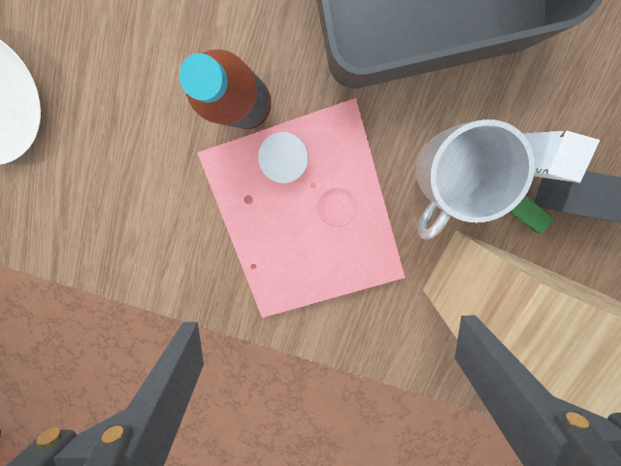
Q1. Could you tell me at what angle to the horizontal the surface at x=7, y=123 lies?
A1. 0°.

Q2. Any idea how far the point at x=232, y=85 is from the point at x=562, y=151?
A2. 27.8 cm.

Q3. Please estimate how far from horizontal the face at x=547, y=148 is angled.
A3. 90°.

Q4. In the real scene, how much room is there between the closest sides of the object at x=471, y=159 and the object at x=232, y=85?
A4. 16.5 cm.

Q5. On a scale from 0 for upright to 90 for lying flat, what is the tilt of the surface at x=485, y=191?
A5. 7°.

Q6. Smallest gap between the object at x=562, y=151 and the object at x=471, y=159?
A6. 0.5 cm.

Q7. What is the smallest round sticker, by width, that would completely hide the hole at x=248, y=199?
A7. 1.0 cm.

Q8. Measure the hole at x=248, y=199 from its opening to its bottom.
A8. 0.5 cm.

